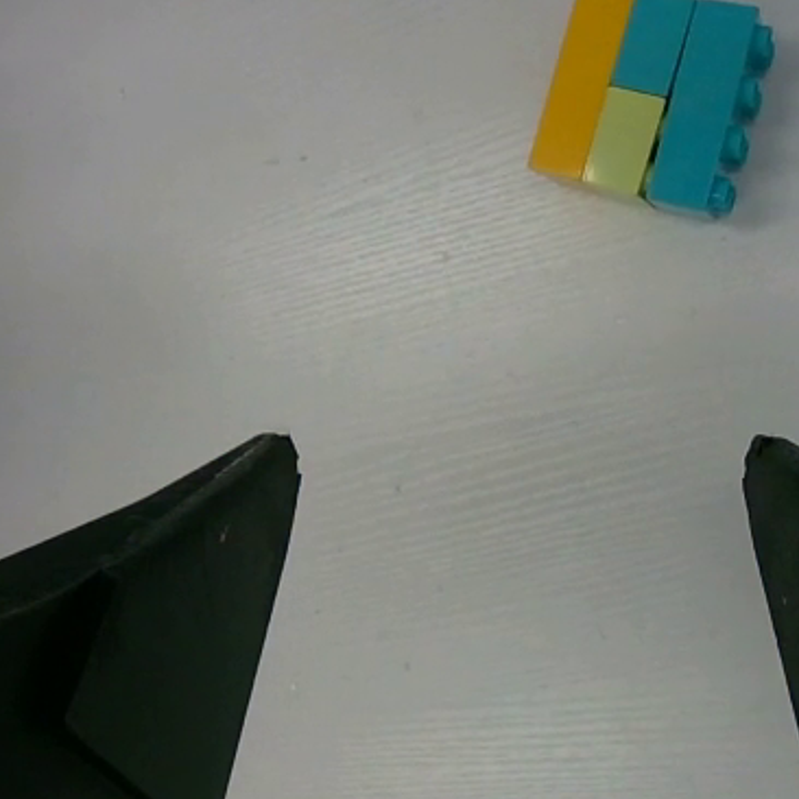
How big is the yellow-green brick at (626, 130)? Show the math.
True size: about 3.2 cm
Opposite edges: (610, 190), (638, 91)
Size in pixels = sqrt((638 - 610)^2 + (190 - 91)^2) = 103 px
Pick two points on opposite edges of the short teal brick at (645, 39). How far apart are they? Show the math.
True size: about 1.8 cm
Opposite edges: (624, 33), (679, 49)
Size in pixels = sqrt((679 - 624)^2 + (49 - 33)^2) = 57 px
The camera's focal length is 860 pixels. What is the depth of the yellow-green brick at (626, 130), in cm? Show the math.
Distance = focal length * true size / size in pixels = 860 * 3.2 / 103 = 26.7 cm
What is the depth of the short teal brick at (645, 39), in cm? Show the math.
Distance = focal length * true size / size in pixels = 860 * 1.8 / 57 = 27.2 cm
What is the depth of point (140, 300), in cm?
36.9
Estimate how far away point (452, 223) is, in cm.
32.0
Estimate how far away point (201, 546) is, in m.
0.108
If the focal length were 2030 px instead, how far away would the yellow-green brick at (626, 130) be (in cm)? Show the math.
Distance = focal length * true size / size in pixels = 2030 * 3.2 / 103 = 63.1 cm
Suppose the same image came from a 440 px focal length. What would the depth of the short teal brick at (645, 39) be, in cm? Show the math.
Distance = focal length * true size / size in pixels = 440 * 1.8 / 57 = 13.9 cm
